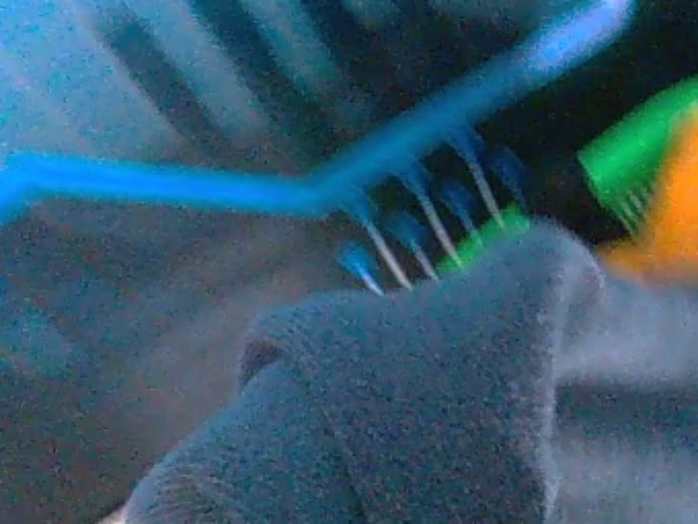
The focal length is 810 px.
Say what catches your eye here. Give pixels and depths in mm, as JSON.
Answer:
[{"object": "dark charcoal-grey t-shirt", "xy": [409, 436], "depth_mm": 82}]

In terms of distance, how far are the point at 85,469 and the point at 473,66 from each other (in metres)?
0.353

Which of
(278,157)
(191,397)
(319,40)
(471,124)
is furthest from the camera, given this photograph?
(191,397)

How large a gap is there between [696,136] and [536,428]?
0.381 meters

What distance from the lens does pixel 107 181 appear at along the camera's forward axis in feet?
1.330

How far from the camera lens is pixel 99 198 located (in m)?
0.409

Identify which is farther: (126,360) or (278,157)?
(126,360)

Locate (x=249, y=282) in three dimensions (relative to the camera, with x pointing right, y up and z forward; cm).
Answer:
(-5.9, -1.2, 48.0)

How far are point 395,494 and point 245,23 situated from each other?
1.098ft

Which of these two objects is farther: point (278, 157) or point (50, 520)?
point (50, 520)

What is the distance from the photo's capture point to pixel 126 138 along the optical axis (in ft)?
1.295

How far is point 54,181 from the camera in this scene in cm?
39.5

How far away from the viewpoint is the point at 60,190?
39.9 cm

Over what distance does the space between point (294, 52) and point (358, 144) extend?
6.9cm

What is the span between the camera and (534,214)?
0.444 m

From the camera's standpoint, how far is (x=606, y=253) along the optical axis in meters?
0.420

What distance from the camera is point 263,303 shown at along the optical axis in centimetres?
49.4

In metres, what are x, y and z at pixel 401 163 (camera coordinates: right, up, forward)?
(0.030, 0.057, 0.465)
